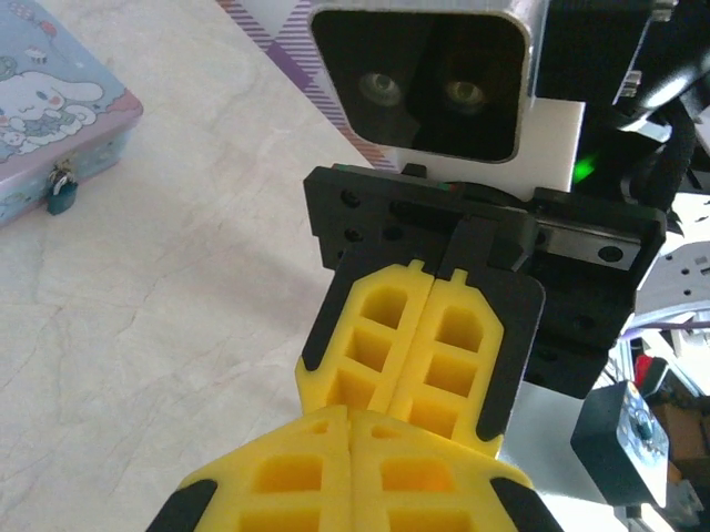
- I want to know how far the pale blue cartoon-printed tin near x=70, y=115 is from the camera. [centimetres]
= 33.6
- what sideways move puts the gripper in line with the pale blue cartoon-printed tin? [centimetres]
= 21.7 to the left
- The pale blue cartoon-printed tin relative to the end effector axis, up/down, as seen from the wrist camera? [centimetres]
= 3.1 up
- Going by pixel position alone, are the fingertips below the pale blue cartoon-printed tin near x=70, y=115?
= yes
